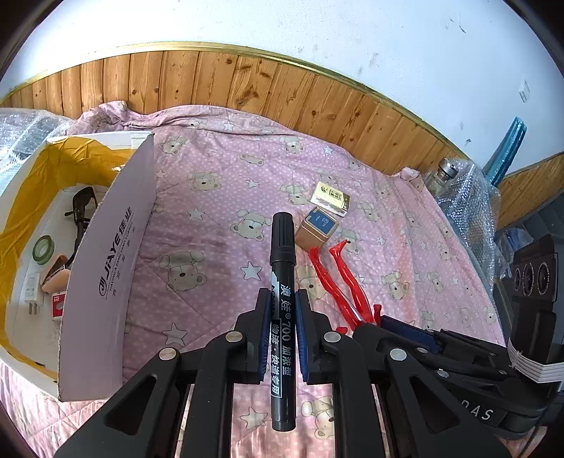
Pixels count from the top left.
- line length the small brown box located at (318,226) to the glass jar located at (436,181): 509 mm.
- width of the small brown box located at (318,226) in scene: 45 mm.
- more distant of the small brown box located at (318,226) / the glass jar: The glass jar.
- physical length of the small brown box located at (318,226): 68 mm.
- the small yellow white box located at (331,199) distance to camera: 405 mm.
